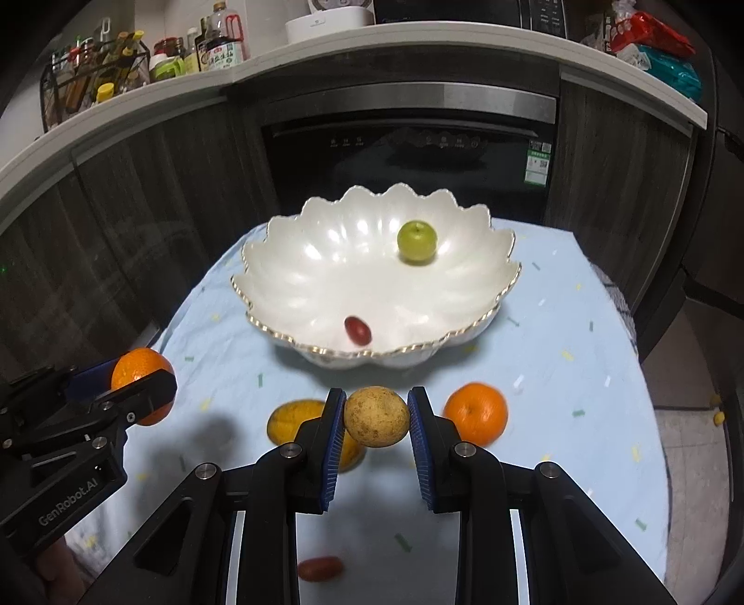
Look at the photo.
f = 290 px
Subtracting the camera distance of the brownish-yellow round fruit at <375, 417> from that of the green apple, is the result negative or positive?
positive
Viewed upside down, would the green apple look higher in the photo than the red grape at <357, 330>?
no
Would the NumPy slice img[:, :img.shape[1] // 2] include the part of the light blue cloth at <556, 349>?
no
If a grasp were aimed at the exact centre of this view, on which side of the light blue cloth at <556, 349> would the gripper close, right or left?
left
